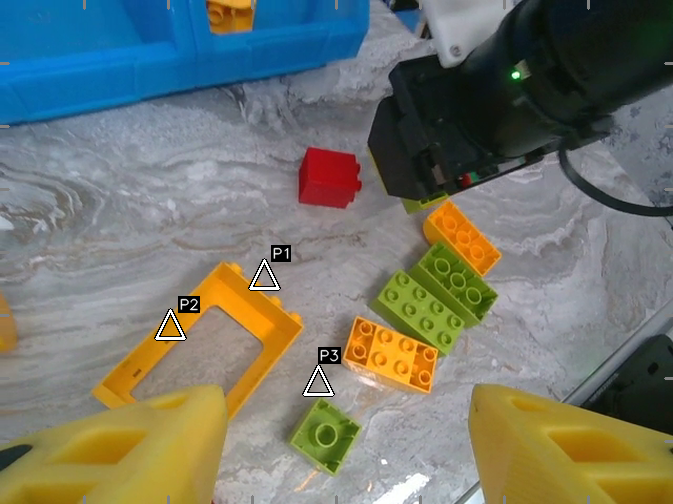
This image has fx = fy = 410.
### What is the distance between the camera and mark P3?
Approx. 10.6 in

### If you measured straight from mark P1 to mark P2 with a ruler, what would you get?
Approx. 2.8 in

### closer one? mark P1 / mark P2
Mark P2

